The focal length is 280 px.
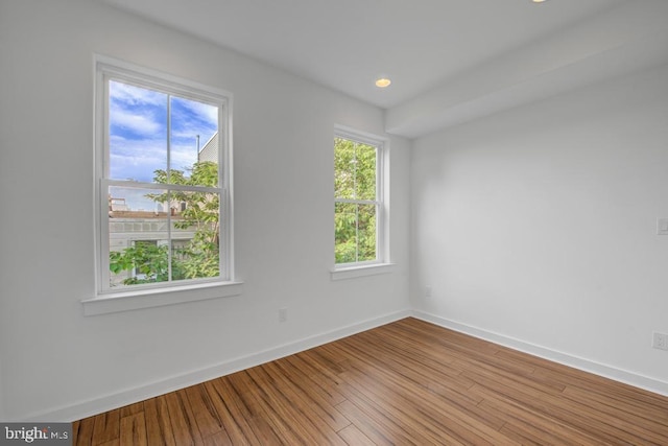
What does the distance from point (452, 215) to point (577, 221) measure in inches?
46.3

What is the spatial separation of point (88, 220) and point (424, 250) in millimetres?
3382

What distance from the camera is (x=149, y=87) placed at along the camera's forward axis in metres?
2.13

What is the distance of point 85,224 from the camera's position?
1.83 metres

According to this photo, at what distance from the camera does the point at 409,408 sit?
1.93 meters

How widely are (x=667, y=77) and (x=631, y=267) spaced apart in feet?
4.70

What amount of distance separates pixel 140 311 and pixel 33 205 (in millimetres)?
892

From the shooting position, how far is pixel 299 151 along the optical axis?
2787 millimetres

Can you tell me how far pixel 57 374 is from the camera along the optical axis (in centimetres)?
174

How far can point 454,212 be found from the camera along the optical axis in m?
3.41

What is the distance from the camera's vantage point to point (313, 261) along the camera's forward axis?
2.91 m

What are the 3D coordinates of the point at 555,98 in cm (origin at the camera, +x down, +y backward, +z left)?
(-114, -261, -203)

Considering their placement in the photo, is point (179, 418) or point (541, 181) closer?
point (179, 418)

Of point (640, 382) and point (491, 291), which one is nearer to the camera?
point (640, 382)

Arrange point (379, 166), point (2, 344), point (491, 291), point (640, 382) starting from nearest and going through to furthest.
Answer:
point (2, 344) → point (640, 382) → point (491, 291) → point (379, 166)

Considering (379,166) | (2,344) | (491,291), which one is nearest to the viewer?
(2,344)

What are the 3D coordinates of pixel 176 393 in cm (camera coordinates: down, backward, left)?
(125, -209, 115)

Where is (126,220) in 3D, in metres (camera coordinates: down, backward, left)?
(-0.01, -2.03, 1.48)

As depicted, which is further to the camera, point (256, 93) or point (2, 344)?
point (256, 93)

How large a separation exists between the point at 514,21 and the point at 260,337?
3168 mm

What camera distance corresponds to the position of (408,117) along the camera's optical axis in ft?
10.7

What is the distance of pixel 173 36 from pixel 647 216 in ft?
12.6

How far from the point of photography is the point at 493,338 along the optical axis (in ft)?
9.96
